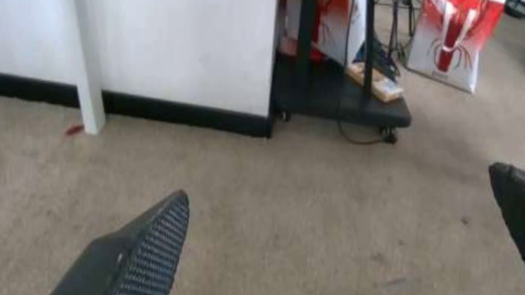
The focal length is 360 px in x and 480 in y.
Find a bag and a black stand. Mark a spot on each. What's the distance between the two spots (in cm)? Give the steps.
Bag: at (462, 12), depth ~ 138.0 cm
Black stand: at (314, 88), depth ~ 108.4 cm
Gap across the image ~ 62.7 cm
Depth gap = 138.0 - 108.4 = 29.6 cm
Distance = sqrt(gap across the image**2 + depth gap**2) = sqrt(62.7**2 + 29.6**2) = 69.3 cm
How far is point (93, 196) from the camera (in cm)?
74.6
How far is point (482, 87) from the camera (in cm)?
156.7
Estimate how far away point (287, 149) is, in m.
0.98
